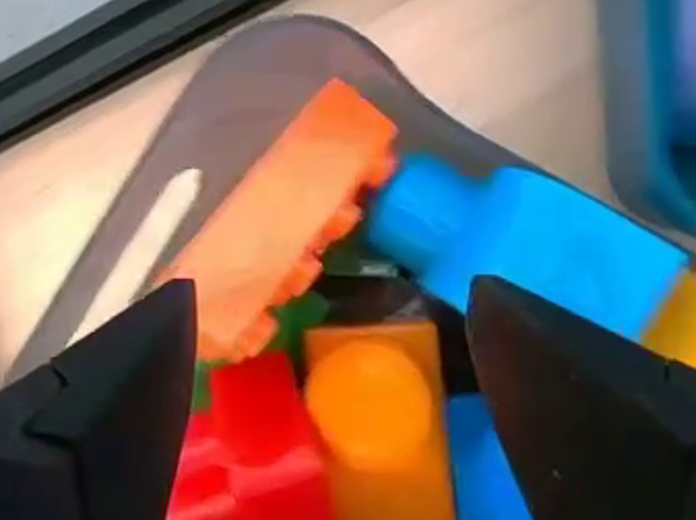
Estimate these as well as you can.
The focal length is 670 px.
What do the fingertips have to move, sideways, up/down and forward/back, to reach the orange brick? Answer in cm. Left by 0.5 cm, up by 0.3 cm and forward by 3.3 cm
